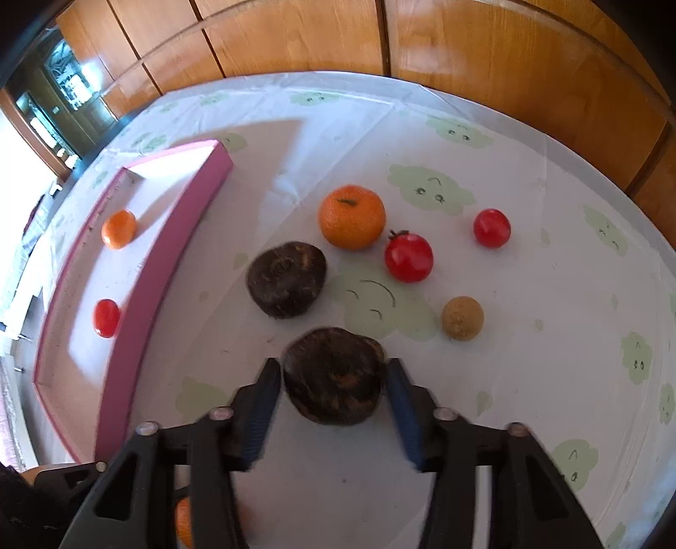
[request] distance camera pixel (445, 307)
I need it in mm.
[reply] 125 millimeters
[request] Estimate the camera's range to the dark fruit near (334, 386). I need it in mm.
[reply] 103 millimeters
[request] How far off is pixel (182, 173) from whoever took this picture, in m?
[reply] 0.21 meters
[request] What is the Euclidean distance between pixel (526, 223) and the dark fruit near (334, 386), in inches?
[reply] 7 inches
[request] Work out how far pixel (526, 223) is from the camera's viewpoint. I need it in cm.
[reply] 15 centimeters
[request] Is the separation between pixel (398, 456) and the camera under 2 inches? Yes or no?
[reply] no
